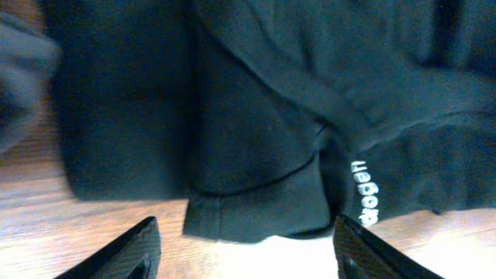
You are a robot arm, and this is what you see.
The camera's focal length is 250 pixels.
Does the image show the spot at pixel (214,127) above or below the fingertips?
above
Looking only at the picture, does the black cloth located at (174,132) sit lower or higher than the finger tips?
higher
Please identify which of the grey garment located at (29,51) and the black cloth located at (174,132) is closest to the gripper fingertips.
the black cloth
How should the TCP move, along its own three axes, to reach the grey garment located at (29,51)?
left 90 mm, up 60 mm, forward 38 mm
